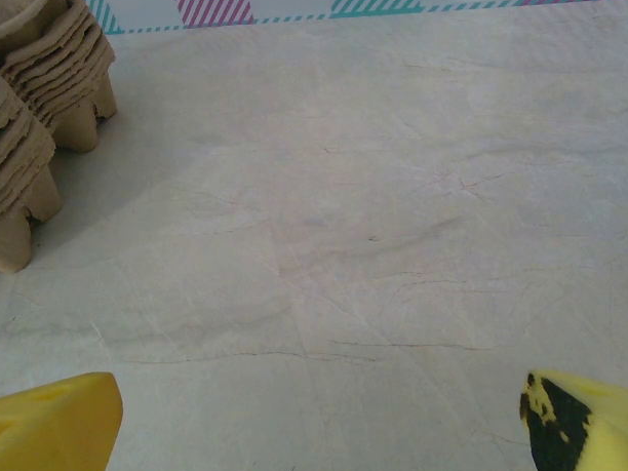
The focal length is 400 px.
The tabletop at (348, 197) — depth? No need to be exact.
23 centimetres
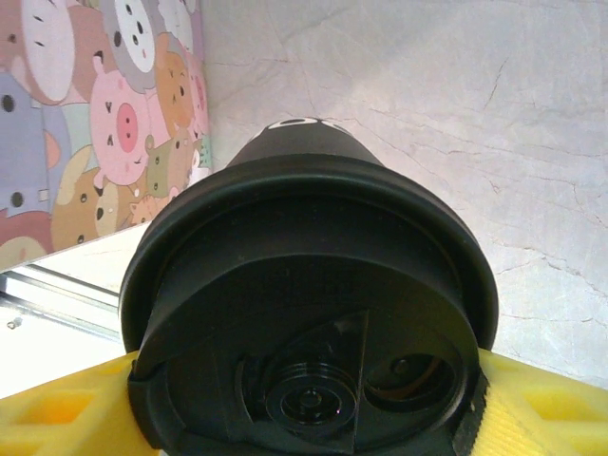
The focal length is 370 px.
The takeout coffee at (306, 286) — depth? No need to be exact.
7 centimetres
